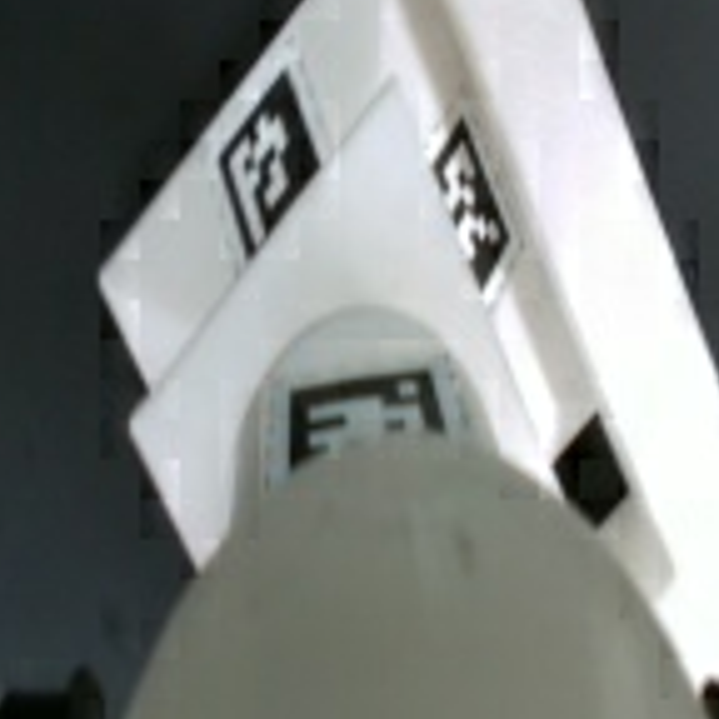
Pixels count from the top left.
(1) Judging by depth only, is pixel (681, 202) nearer to the viewer than pixel (551, 167)? Write 1 for yes and 0 for no.
Solution: 0
(2) Which sits in front relative to the camera, pixel (107, 616) or pixel (636, 431)?
Solution: pixel (636, 431)
(3) depth from camera for pixel (212, 162)
Give it in cm. Just the number.
Solution: 17.7
(4) I want to know how far pixel (681, 501) is from the camera. Give it in cm. Just the number.
Solution: 16.8
